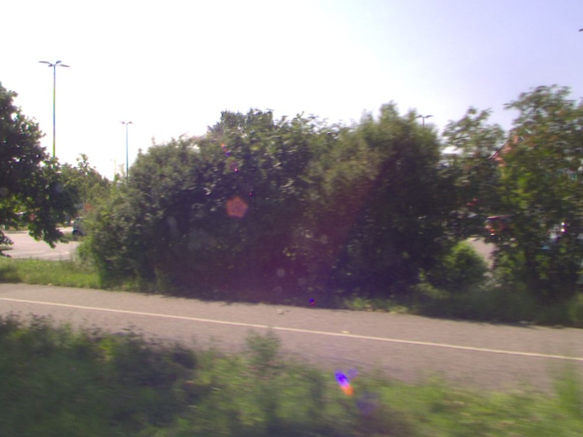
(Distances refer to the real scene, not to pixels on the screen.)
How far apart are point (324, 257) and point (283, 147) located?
2356 mm

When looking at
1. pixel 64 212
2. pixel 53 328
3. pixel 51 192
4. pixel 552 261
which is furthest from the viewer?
pixel 64 212

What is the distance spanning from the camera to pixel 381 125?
11022 millimetres

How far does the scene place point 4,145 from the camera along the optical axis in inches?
695

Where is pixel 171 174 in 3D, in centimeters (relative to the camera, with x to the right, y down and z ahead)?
(-241, -85, 1202)

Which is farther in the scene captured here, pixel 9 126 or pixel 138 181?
pixel 9 126

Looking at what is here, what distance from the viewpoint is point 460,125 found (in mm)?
10184

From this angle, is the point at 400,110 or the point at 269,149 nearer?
the point at 400,110

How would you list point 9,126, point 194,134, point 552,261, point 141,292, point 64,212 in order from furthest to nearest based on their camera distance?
1. point 64,212
2. point 9,126
3. point 194,134
4. point 141,292
5. point 552,261

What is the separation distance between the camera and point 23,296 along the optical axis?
436 inches

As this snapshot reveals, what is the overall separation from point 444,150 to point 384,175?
1060mm

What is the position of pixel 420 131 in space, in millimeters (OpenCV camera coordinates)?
(2200, -1431, 10471)

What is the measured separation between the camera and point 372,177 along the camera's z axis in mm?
9993

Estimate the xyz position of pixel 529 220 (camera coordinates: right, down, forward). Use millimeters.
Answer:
(3873, 25, 10071)

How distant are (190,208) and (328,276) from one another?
10.7ft

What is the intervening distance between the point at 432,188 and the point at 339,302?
2.41m

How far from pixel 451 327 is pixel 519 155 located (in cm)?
293

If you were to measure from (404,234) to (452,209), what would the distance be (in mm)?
994

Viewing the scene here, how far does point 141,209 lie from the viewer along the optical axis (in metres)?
12.2

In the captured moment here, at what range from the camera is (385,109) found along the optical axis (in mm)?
10718

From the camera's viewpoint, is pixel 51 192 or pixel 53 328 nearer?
pixel 53 328

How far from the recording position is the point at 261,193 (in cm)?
1174

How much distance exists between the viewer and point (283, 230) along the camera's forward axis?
1169cm
